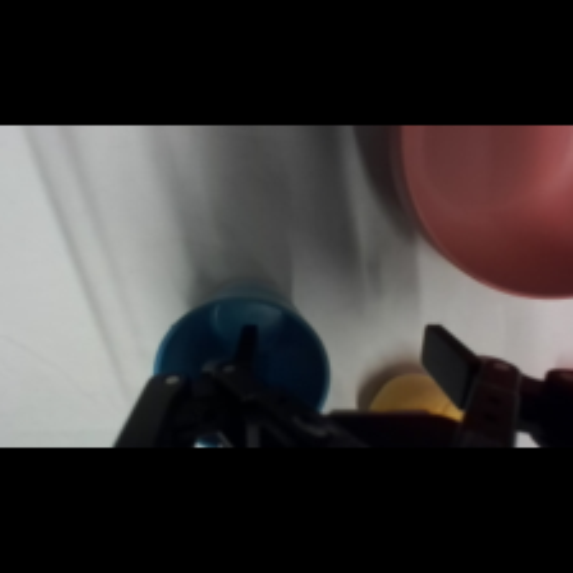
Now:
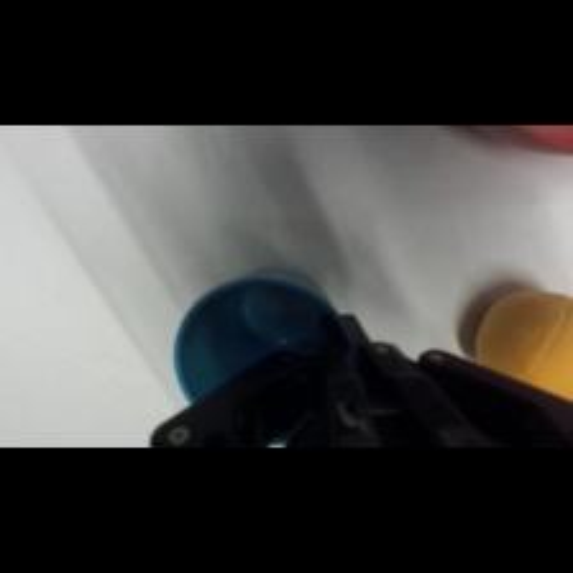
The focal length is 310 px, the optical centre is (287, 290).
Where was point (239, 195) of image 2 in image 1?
[184, 214]
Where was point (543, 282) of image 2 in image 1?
hidden
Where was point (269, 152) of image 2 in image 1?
[225, 182]
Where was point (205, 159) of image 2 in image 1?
[158, 169]
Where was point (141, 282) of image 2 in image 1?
[60, 271]
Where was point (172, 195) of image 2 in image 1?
[114, 194]
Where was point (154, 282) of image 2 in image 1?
[74, 275]
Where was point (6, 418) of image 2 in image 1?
out of view
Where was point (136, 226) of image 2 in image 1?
[67, 214]
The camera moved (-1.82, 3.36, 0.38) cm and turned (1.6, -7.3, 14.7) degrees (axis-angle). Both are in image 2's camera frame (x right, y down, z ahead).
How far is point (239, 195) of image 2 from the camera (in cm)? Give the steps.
In image 1: (184, 214)
Lens distortion: small
Corrected for the turn = (184, 214) rotated by (-1.6, 7.3, -14.7) degrees = (212, 248)
Shift in y = 248 − 195 = 53 px
Pixels from centre = 248 − 290 = -42 px
Depth = (focal length × move down − pixels from centre × move ahead) / shift = (310 × 3.36 − (-42) × 0.38) / 53 = (1041.6 − (-15.96)) / 53 = 1057.56 / 53 = 20.0 cm
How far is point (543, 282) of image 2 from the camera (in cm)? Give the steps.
In image 1: hidden, so can't triangulate
Estimated depth ≈ 20.9 cm
